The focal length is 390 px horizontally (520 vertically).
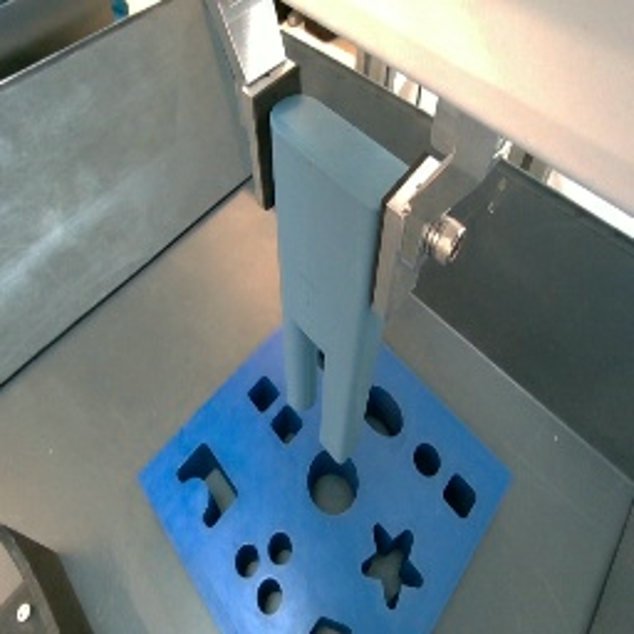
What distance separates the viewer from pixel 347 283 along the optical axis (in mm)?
134

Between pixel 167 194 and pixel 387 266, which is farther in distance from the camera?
pixel 167 194

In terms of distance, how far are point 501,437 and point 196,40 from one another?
0.549 metres

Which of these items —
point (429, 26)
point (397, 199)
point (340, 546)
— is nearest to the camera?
point (429, 26)

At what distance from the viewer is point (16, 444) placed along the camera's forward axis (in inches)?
15.70

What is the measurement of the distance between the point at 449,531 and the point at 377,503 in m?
0.058

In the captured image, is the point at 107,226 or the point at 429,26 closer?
the point at 429,26

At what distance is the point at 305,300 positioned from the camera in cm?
16.3

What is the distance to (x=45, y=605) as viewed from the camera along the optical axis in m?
0.283

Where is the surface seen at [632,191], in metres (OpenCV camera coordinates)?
(0.053, -0.015, 0.063)

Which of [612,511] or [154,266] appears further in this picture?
[154,266]

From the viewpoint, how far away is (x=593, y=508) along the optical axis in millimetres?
361

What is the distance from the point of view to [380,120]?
0.432 meters

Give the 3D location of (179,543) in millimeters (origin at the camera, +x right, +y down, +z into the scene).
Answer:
(-104, 136, 307)

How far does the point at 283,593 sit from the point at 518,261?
0.313m

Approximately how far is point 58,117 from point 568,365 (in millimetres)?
597

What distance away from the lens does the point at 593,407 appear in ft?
1.231

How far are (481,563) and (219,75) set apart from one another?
56.6 centimetres

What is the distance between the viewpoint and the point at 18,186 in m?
0.436

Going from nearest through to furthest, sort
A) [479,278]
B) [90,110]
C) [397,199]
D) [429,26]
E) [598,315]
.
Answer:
[429,26] → [397,199] → [598,315] → [479,278] → [90,110]

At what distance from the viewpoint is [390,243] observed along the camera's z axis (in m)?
0.112

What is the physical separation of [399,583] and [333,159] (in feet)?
1.022

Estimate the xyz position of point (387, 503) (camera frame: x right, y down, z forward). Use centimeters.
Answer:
(6.4, 11.6, 31.8)
